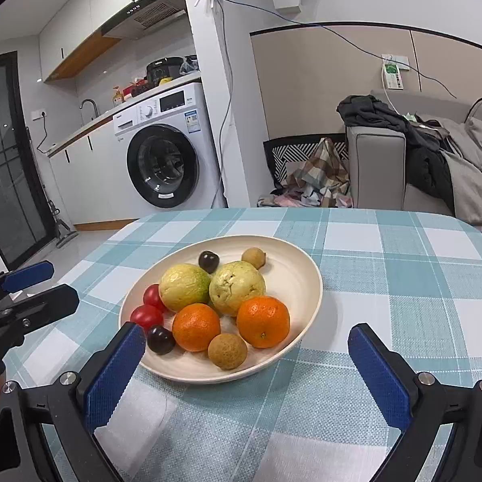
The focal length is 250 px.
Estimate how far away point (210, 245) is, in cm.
30.9
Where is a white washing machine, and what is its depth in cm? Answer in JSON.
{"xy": [169, 167], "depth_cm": 142.8}
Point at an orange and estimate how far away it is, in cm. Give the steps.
Pixel: (263, 316)
Opposite edges: (236, 322), (289, 322)
Span in the image = 289 - 236 = 53 px
Real span ≈ 3.9 cm
Depth = focal length × real span / span in the image = 250 × 3.9 / 53 = 18.4 cm
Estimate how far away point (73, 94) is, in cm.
163.7
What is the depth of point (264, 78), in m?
1.265
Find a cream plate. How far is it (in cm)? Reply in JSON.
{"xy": [292, 276], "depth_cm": 25.2}
